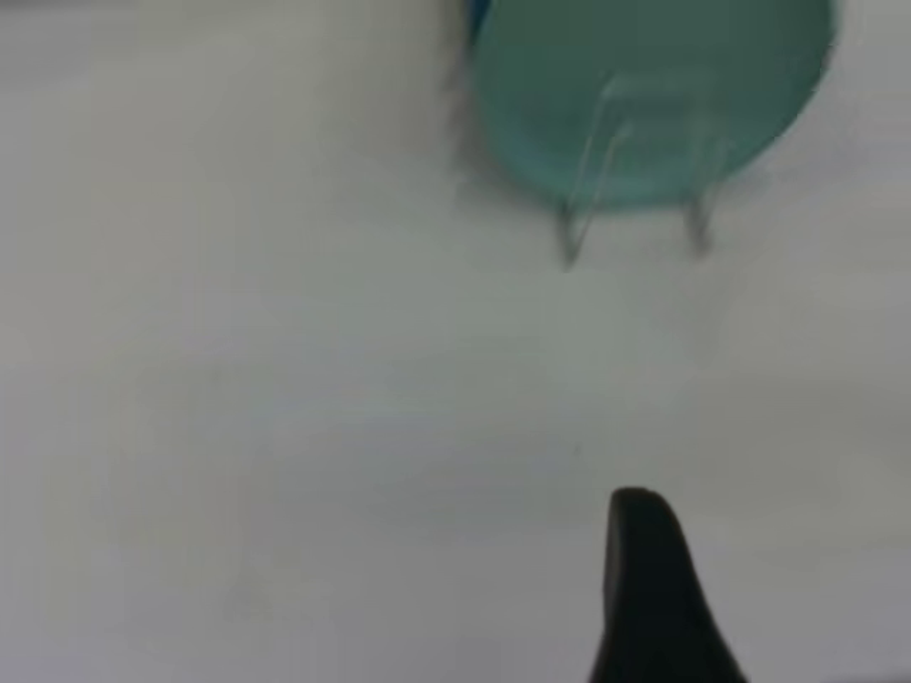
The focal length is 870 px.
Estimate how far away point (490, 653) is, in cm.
42.2
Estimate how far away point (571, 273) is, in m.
0.538
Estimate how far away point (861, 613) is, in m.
0.426
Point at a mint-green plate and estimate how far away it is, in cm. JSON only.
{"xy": [703, 78], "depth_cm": 51.3}
